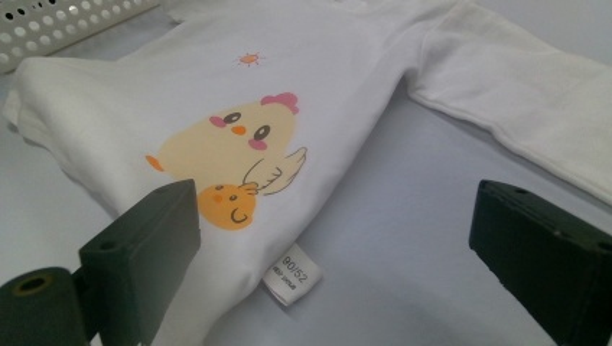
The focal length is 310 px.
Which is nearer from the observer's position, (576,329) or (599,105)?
(576,329)

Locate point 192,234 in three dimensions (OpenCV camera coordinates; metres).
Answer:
(-0.034, 0.019, 0.093)

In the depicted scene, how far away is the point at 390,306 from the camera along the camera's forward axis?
0.428 ft

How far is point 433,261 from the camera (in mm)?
140

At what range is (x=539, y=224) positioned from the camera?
6.9cm

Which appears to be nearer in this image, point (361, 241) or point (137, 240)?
point (137, 240)

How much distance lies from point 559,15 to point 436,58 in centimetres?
11.5

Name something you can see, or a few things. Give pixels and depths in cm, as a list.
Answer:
- size label (293, 274): 14.5 cm

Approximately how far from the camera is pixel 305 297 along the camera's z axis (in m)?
0.139

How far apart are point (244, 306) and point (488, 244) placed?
4.03 inches

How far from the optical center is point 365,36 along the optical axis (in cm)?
27.3

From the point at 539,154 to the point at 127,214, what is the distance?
0.624 ft

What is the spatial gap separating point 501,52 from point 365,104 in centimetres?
12.3

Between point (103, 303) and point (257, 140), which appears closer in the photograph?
point (103, 303)

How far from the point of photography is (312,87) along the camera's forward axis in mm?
234

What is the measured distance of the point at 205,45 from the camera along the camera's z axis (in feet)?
1.031

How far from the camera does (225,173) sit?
0.605 ft

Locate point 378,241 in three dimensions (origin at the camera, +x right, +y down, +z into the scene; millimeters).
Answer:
(35, 33, 150)
